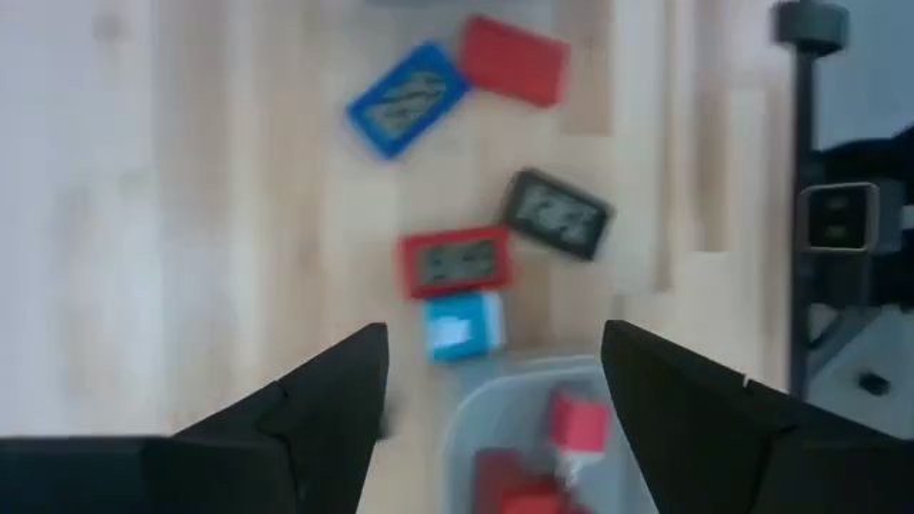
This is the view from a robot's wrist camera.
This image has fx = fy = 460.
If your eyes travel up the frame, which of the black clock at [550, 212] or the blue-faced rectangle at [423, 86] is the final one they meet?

The blue-faced rectangle

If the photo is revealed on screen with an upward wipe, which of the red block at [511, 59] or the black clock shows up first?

The black clock

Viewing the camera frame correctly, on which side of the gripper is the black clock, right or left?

Right

